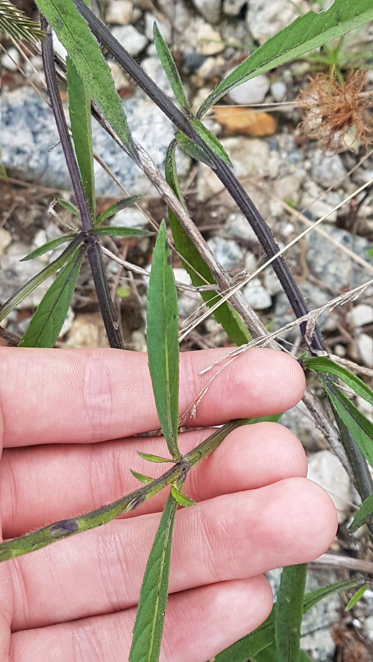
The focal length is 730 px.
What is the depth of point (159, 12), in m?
0.241
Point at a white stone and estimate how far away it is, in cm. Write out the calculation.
Location: (332, 480)
Endpoints: (317, 453), (348, 514)
Apparent size = sqrt((348 - 317)^2 + (514 - 453)^2) = 68 px
Real size ≈ 2.1 cm
Distance from the camera = focal length * real size / apparent size = 730 * 2.1 / 68 = 22.5 cm
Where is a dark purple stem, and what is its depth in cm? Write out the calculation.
Location: (81, 197)
Endpoints: (41, 19), (115, 347)
Apparent size = sqrt((115 - 41)^2 + (347 - 19)^2) = 336 px
Real size ≈ 7.2 cm
Distance from the camera = focal length * real size / apparent size = 730 * 7.2 / 336 = 15.6 cm
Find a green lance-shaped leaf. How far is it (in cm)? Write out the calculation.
Location: (164, 339)
Endpoints: (163, 220), (175, 459)
Apparent size = sqrt((175 - 163)^2 + (459 - 220)^2) = 239 px
Real size ≈ 4.4 cm
Distance from the camera = focal length * real size / apparent size = 730 * 4.4 / 239 = 13.4 cm
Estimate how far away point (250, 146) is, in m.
0.248
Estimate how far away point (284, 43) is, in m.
0.139
